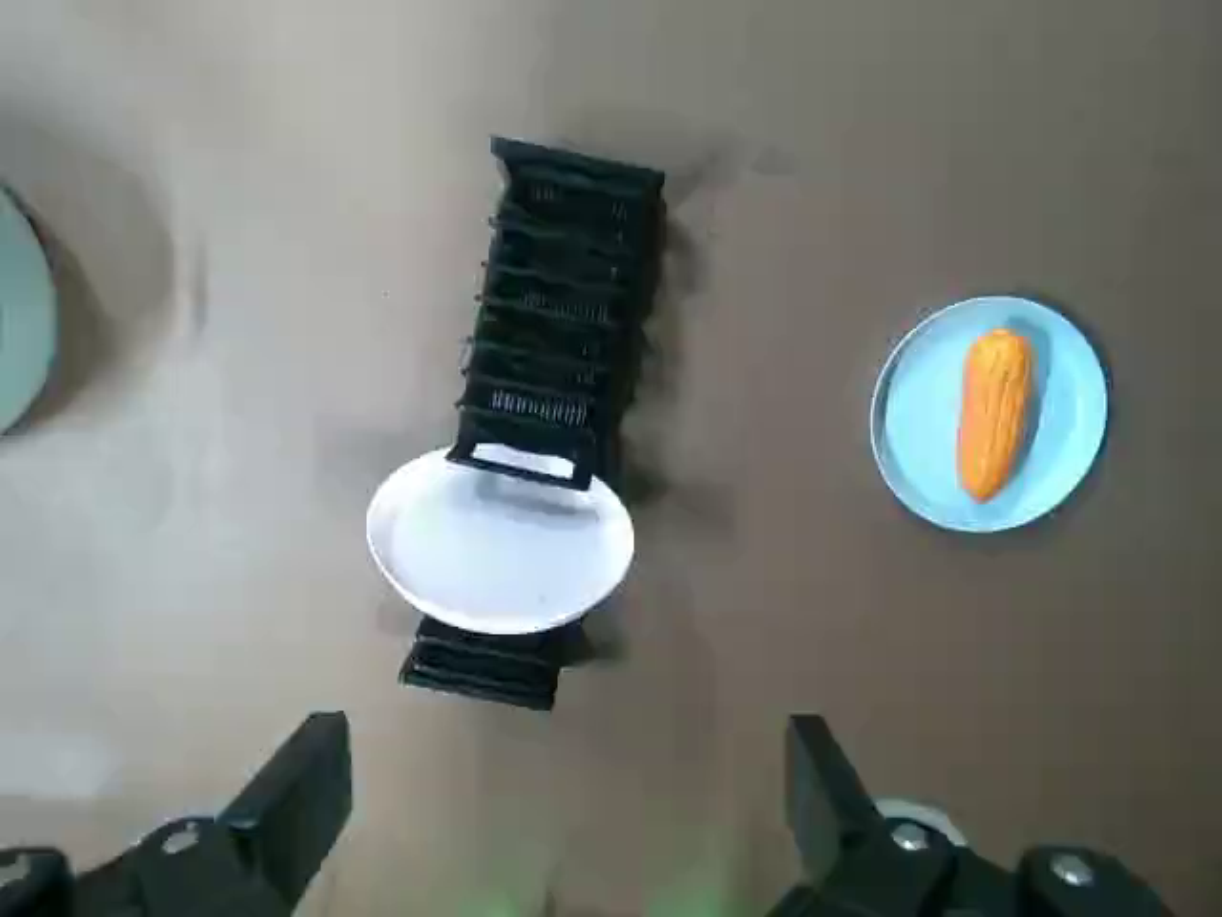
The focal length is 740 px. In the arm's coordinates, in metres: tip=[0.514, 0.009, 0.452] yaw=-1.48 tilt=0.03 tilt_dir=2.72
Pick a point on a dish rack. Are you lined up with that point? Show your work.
Dish rack: at (575, 253)
Where the gripper would land: (613, 450)
Offset right in the picture ≈ -0.026 m
Offset up in the picture ≈ 0.152 m
Picture right, in the arm's axes = (cos(yaw), sin(yaw)) = (cos(-1.48), sin(-1.48)) = (0.091, -0.996)
Picture up, in the arm's axes = (-sin(yaw), cos(yaw)) = (0.996, 0.091)
Move = offset right × picture right + offset up × picture up = -0.026 × (0.091, -0.996) + 0.152 × (0.996, 0.091) = (0.149, 0.040) m
New position = tip + move = (0.514, 0.009) + (0.149, 0.040) = (0.663, 0.049) m
Distance to move = √(0.149² + 0.040²) = 0.154 m
Lined up (within 0.02 m)? 0.154 ≥ 0.02, so no
